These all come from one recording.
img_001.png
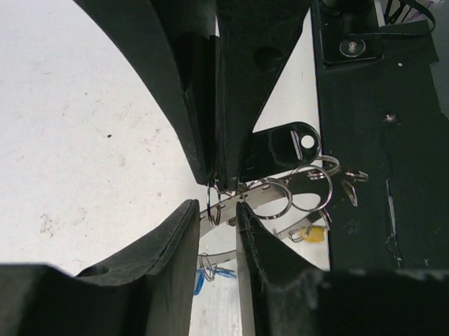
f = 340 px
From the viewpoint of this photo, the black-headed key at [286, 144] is 15.9 cm away.
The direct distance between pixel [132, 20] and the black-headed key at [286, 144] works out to 9.6 cm.
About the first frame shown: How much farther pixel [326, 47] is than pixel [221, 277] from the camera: 7.0 cm.
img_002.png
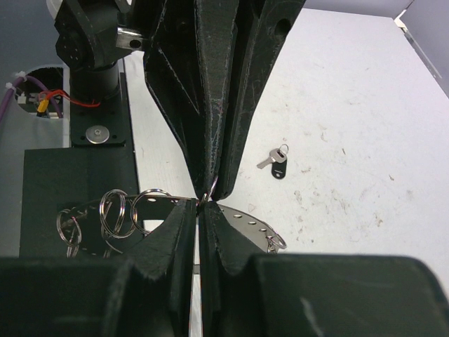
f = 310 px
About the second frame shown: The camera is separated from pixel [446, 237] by 50.7 cm.
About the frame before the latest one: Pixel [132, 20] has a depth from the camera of 8.3 cm.
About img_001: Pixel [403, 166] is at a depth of 35.1 cm.
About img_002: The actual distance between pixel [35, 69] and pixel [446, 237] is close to 68.1 cm.
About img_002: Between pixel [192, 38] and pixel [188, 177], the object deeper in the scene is pixel [188, 177].
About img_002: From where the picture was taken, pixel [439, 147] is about 61.7 cm away.
